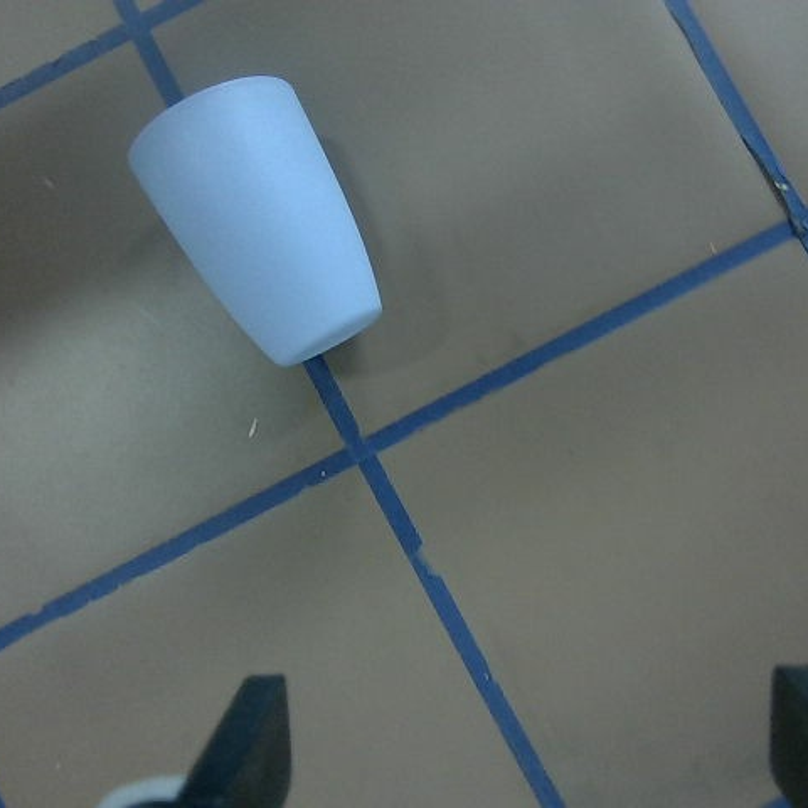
The lateral offset of the cup seen at [233, 169] from the gripper fingertips is 10.5 cm left.
The TCP, moving up or down in the tool frame to center on the cup seen at [233, 169], needs to go 13.5 cm up.
